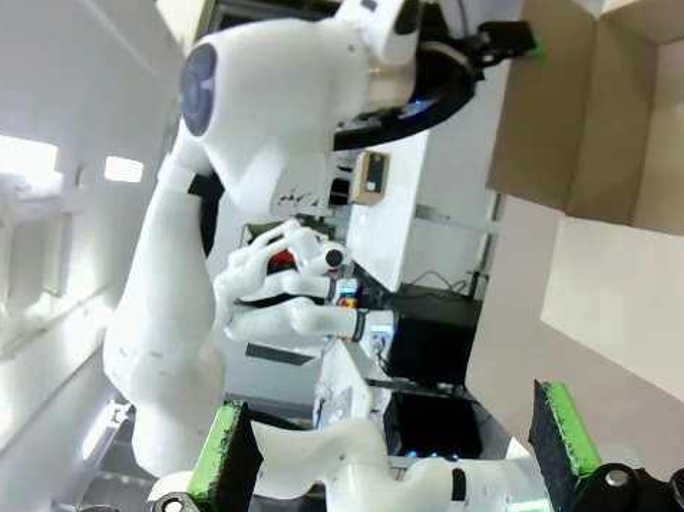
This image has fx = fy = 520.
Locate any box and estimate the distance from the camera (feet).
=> <657, 118>, 1.7ft
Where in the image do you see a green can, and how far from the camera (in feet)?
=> There isn't a green can in this view.
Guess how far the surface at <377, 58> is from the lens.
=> 1.3ft
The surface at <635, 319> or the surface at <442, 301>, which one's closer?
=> The surface at <635, 319>
